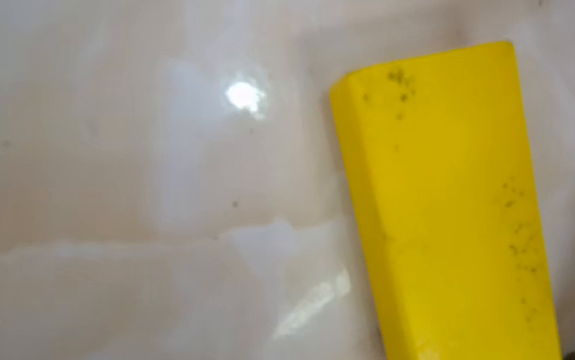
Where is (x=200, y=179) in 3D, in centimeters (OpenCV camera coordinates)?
(-1.3, 0.0, 8.5)

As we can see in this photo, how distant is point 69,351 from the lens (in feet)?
0.270

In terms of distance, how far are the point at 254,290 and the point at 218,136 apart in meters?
0.025

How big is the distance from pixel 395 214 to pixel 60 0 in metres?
0.056

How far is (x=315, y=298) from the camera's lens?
0.088 metres

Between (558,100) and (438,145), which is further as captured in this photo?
(558,100)

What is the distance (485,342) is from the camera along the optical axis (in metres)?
0.075

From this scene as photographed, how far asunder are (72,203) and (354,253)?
0.145 ft

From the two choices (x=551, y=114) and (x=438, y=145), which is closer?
(x=438, y=145)

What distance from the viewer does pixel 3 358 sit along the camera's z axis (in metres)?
0.081

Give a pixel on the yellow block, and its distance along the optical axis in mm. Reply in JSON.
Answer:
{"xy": [458, 297], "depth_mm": 74}

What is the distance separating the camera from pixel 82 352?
8.3 cm

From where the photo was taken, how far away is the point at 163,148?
8.4 centimetres

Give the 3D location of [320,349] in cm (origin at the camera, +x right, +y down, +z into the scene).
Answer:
(0.6, 2.9, 8.8)

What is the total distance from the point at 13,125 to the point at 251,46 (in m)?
0.035

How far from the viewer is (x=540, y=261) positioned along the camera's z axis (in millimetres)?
76

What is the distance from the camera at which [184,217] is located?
0.085 m
